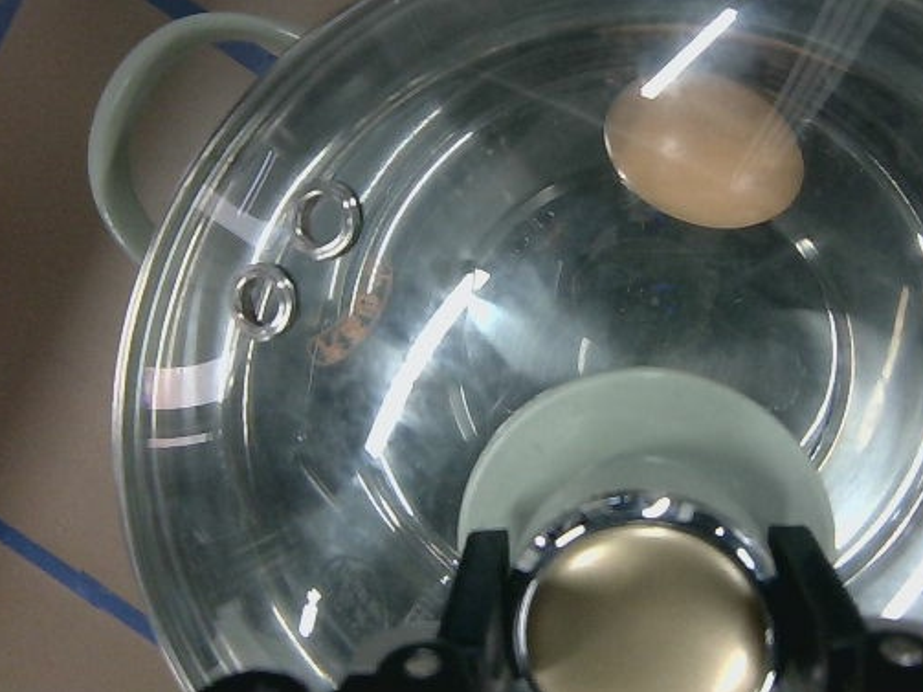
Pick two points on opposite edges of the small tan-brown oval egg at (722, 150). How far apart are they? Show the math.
True size ~ 4.7 cm
Edge pixels: (608, 150), (799, 150)
Size in pixels = 799 - 608 = 191 px
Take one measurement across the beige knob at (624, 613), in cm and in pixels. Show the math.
True size ~ 3.7 cm
Edge pixels: (527, 613), (764, 613)
Size in pixels = 764 - 527 = 237 px
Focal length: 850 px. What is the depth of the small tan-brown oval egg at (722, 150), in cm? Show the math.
Depth = focal length * true size / size in pixels = 850 * 4.7 / 191 = 20.9 cm
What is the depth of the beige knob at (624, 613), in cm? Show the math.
Depth = focal length * true size / size in pixels = 850 * 3.7 / 237 = 13.3 cm
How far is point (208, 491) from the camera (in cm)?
20.0
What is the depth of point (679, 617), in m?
0.130
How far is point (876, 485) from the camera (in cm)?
23.3
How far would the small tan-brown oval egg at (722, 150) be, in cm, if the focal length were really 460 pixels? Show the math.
Depth = focal length * true size / size in pixels = 460 * 4.7 / 191 = 11.3 cm
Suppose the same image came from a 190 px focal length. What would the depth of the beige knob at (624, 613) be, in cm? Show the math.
Depth = focal length * true size / size in pixels = 190 * 3.7 / 237 = 3.0 cm
